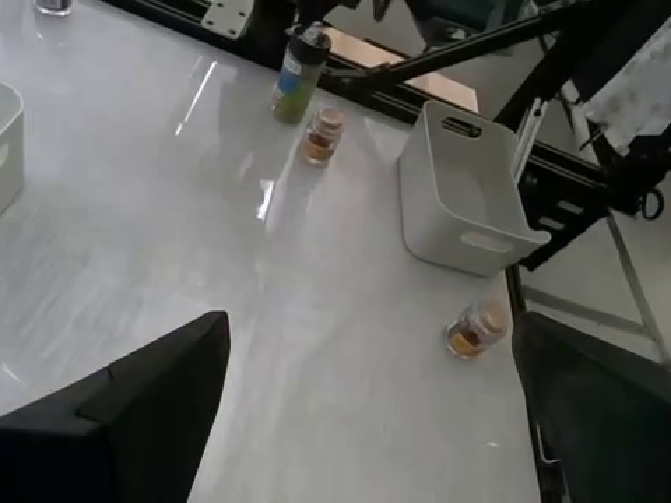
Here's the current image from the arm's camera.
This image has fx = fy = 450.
Question: Give me the depth of the spot at x=358, y=141. (Unit: cm)
Answer: About 57.7 centimetres

Question: Give me the depth of the spot at x=276, y=288. (Unit: cm)
Answer: About 40.9 centimetres

Question: Give me the depth of the spot at x=319, y=152. (Unit: cm)
Answer: About 51.2 centimetres

Question: Give me the depth of the spot at x=589, y=387. (Unit: cm)
Answer: About 7.8 centimetres

Question: Give me the depth of the spot at x=129, y=146. (Unit: cm)
Answer: About 44.3 centimetres

Question: Give me the depth of the spot at x=589, y=176. (Unit: cm)
Answer: About 70.9 centimetres

